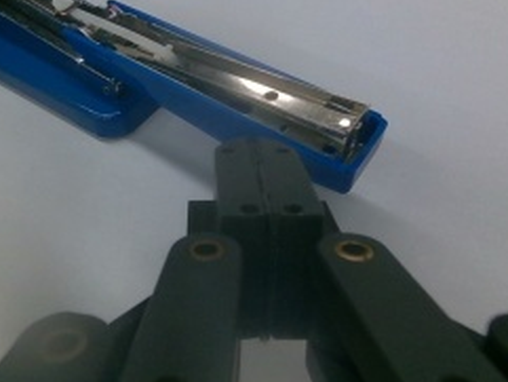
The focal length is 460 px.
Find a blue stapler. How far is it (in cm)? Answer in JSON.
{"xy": [100, 62], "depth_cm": 16.4}
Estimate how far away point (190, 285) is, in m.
0.06
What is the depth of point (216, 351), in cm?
4.9
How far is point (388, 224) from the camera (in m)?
0.15
